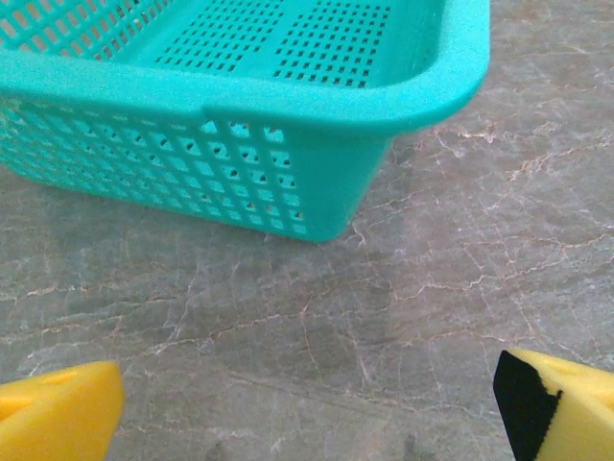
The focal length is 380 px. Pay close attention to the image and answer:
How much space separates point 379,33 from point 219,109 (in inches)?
10.77

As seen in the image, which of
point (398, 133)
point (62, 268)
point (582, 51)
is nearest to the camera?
point (398, 133)

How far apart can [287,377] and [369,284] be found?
5.5 cm

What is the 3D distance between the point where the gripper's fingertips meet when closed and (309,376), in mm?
61

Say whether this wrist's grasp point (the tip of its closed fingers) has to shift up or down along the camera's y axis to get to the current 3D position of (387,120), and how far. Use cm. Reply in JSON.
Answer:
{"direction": "up", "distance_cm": 5.8}

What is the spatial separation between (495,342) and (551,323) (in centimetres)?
2.7

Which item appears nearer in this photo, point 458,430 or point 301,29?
point 458,430

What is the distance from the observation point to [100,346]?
0.530ft

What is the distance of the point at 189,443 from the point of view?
0.138 m

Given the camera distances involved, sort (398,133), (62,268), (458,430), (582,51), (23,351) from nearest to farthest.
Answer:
(398,133)
(458,430)
(23,351)
(62,268)
(582,51)

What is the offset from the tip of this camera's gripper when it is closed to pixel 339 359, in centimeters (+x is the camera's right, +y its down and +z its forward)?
(1.4, 1.8, 6.0)

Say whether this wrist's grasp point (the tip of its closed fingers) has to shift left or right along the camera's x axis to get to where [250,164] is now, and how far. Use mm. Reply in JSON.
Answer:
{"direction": "left", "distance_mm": 18}

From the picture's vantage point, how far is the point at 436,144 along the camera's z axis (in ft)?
0.749

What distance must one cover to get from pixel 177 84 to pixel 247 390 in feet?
0.376

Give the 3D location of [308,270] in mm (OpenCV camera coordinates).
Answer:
(3, 18, 180)

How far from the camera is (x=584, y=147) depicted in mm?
222

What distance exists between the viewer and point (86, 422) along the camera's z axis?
81 millimetres

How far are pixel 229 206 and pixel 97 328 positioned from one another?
0.263 ft

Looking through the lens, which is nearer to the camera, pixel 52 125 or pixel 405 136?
pixel 52 125

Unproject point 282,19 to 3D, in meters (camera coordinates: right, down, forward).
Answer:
(-0.017, -0.184, 0.325)

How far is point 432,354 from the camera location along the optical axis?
15.3 centimetres

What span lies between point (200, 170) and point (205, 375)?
3.22 inches

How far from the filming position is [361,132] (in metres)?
0.082

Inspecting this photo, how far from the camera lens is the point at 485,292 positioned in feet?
0.554

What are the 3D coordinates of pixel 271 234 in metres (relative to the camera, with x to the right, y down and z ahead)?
(-0.015, 0.002, 0.193)

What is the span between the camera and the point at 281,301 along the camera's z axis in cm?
17.1

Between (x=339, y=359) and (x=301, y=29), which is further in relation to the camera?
(x=301, y=29)
